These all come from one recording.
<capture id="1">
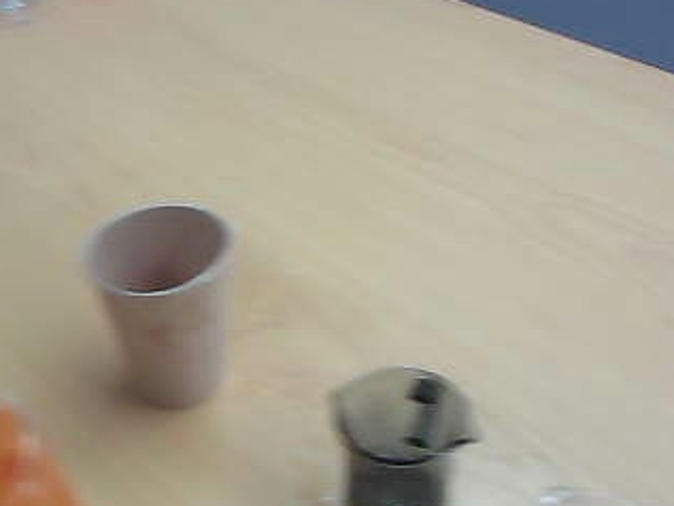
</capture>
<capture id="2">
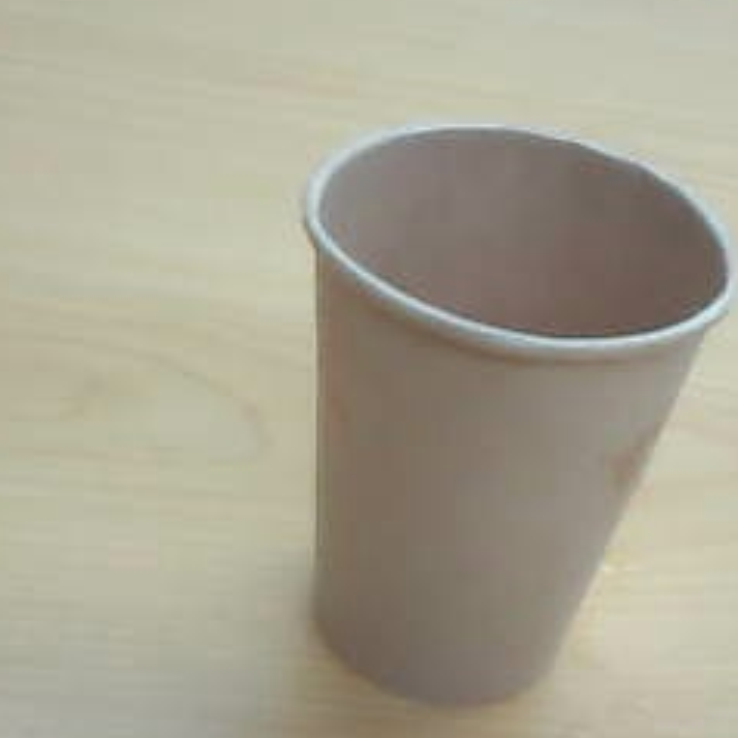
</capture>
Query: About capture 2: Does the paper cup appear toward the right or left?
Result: right
